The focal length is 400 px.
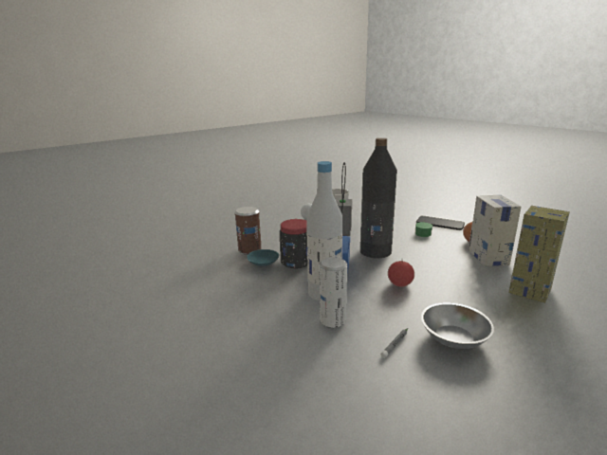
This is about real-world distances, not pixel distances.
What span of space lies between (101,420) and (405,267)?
0.646 meters

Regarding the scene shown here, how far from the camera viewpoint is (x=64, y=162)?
7.593ft

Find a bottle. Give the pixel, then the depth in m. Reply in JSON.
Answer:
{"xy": [322, 227], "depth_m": 0.816}

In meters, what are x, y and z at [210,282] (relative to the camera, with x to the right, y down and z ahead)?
(-0.228, 0.133, 0.971)

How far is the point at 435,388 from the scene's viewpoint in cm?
63.6

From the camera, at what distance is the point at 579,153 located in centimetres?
225.3

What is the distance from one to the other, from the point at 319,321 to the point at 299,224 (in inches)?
11.44

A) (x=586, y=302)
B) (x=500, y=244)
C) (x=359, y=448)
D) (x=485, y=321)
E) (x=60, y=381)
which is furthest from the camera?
(x=500, y=244)

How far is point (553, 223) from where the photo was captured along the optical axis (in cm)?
79.7

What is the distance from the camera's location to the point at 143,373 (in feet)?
2.239

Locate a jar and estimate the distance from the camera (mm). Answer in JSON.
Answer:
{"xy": [293, 243], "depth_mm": 994}

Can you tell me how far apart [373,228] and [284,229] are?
9.28 inches

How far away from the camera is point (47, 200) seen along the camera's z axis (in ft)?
5.337

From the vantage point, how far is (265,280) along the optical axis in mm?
974

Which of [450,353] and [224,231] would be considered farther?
[224,231]

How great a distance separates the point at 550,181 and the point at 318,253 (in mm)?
1389

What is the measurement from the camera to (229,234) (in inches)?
49.13

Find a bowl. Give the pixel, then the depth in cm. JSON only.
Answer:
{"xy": [457, 325], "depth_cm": 77.9}

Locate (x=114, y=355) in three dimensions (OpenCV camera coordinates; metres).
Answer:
(-0.344, 0.234, 0.725)

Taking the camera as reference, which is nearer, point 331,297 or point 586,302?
point 331,297
